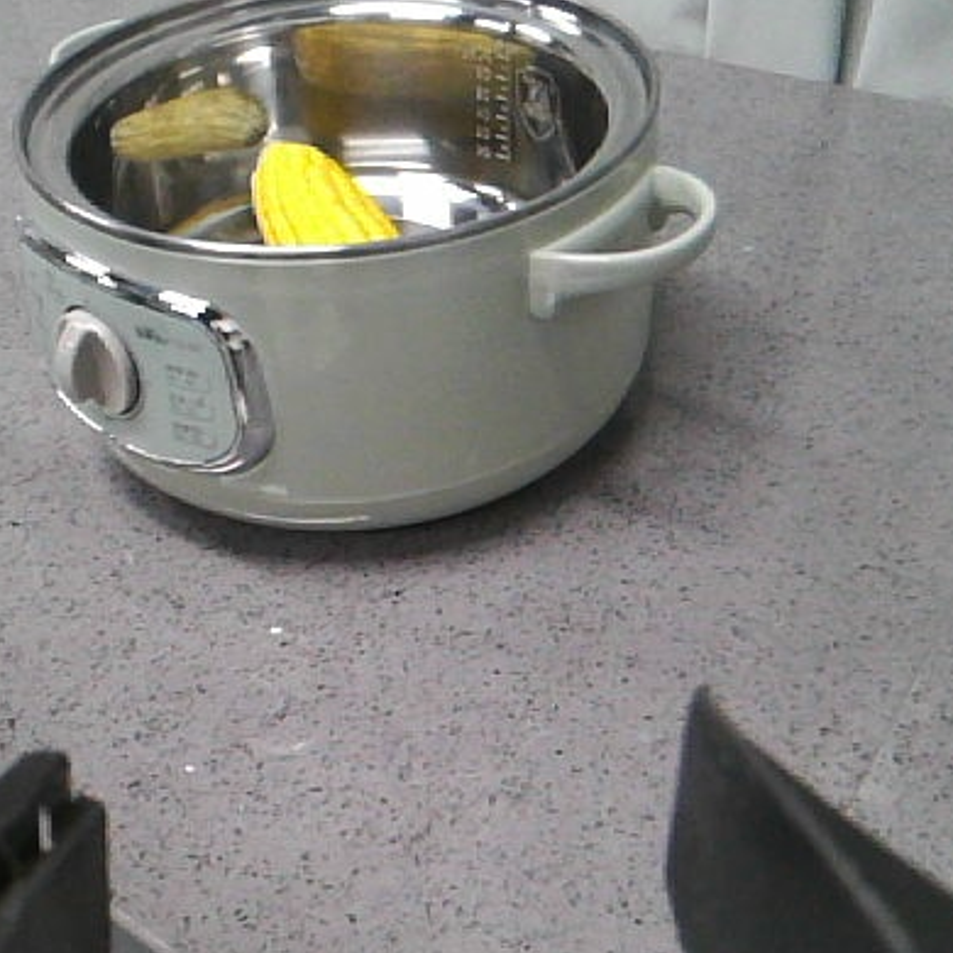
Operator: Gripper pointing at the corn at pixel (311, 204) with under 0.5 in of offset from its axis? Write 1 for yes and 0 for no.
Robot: 0
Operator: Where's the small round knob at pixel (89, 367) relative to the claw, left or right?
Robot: left
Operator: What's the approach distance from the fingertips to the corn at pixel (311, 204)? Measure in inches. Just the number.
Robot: 15.3
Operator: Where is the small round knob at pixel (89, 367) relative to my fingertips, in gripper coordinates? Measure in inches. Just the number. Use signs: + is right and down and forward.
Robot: -3.8, 1.3, 12.0
